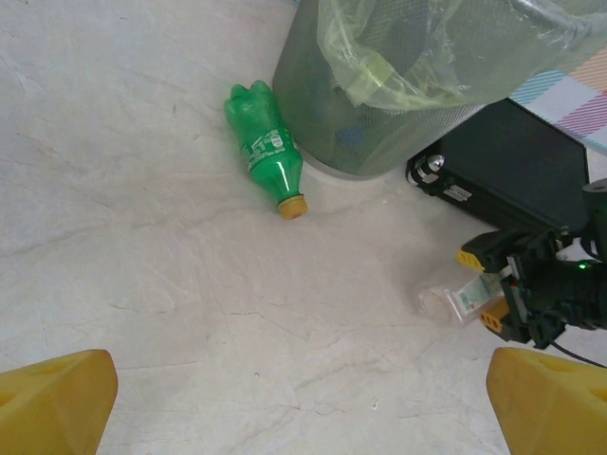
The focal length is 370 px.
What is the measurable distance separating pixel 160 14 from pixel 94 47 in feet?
0.332

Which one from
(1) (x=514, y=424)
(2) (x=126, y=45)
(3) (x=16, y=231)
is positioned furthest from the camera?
(2) (x=126, y=45)

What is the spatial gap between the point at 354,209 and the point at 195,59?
0.277 m

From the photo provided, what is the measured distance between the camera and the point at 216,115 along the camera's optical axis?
1.484ft

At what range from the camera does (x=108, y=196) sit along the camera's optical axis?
0.373m

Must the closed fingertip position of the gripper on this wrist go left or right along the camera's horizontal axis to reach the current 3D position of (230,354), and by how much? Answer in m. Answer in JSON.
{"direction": "left", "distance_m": 0.067}

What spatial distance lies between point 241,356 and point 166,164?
0.220 meters

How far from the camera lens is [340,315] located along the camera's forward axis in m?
0.423

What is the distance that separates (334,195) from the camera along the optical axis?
0.476m

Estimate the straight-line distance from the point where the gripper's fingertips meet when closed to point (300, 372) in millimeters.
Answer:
313

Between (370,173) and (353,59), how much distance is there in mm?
185

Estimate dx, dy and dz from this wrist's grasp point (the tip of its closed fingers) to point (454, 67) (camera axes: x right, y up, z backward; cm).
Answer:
(11.6, 15.5, -18.2)

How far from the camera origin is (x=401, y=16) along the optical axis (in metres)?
0.261

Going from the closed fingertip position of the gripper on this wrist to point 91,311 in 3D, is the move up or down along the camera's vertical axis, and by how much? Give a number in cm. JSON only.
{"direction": "down", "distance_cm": 4.0}

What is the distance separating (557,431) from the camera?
7.1 centimetres

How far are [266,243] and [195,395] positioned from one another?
170 millimetres

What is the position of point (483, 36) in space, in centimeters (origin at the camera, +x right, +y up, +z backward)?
(12.6, 13.1, -25.1)

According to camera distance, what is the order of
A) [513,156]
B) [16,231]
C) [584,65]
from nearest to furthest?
[16,231]
[513,156]
[584,65]

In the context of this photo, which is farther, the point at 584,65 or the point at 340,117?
the point at 584,65

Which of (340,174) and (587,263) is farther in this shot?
(340,174)

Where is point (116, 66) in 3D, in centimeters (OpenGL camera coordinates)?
(-20.9, 18.7, -42.5)

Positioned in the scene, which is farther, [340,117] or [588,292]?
[340,117]

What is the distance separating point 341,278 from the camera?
440mm

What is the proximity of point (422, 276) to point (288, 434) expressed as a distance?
0.828 feet

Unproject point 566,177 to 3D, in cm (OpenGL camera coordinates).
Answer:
(41.5, 7.9, -56.9)

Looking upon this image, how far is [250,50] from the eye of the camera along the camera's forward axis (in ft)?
1.663

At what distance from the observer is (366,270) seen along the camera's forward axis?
45.6cm
